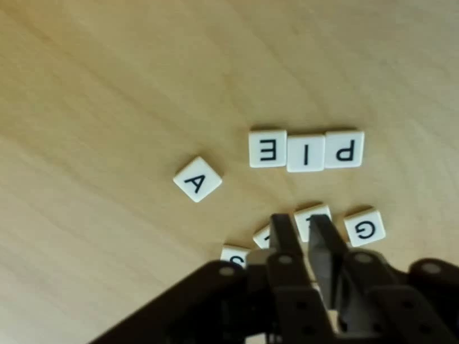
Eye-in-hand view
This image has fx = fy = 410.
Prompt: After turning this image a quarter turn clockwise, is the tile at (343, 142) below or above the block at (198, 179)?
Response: below

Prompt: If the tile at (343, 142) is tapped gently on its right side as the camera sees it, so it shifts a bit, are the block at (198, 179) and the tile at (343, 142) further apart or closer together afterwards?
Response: closer together

